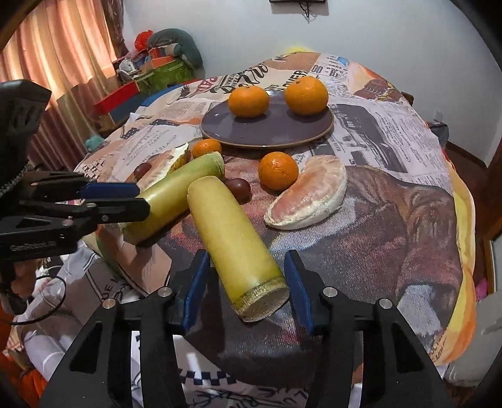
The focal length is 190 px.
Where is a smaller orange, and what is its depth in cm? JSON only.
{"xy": [278, 169], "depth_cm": 16.3}
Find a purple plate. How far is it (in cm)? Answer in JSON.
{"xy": [279, 128], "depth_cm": 25.2}
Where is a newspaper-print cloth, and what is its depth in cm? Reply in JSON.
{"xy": [400, 238], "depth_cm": 13.6}
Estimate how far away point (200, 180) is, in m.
0.15
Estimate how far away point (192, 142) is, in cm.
26.5
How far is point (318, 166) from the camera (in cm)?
16.9
